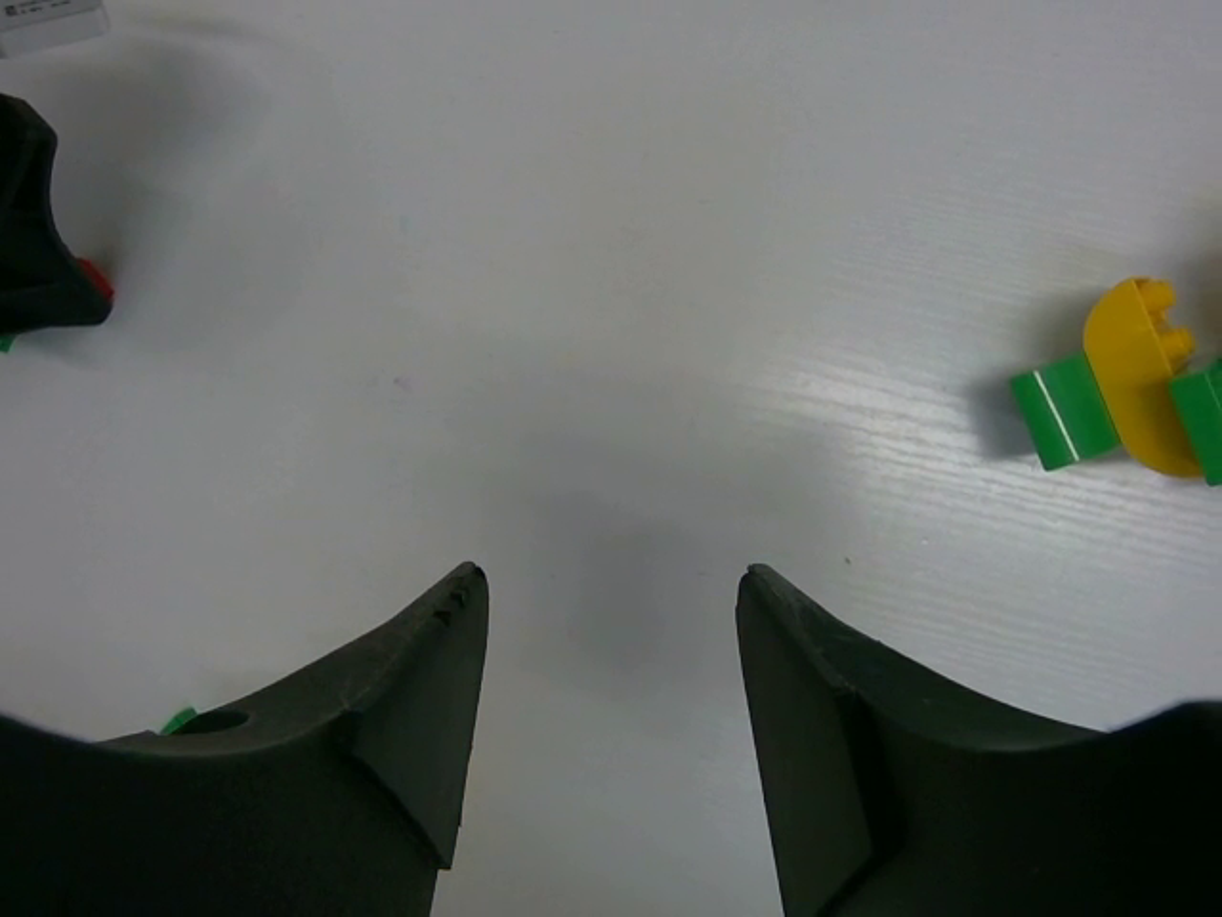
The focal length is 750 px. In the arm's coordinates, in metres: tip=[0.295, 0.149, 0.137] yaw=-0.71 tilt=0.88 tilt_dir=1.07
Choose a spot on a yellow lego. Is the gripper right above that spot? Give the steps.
Yellow lego: at (1140, 375)
Going straight down, the gripper lands at: (709, 525)
Gap right in the image ~ 0.136 m
Gap up in the image ~ 0.049 m
Image right, in the arm's axes = (cos(yaw), sin(yaw)) = (cos(-0.71), sin(-0.71)) = (0.758, -0.652)
Image up, in the arm's axes = (-sin(yaw), cos(yaw)) = (0.652, 0.758)
Move = gap right * image right + gap up * image up = 0.136 * (0.758, -0.652) + 0.049 * (0.652, 0.758) = (0.135, -0.052) m
Target = tip + move = (0.295, 0.149) + (0.135, -0.052) = (0.430, 0.097) m
Length of the move = sqrt(0.135**2 + (-0.052)**2) = 0.145 m
Lined up (within 0.02 m)? 0.145 >= 0.02, so no
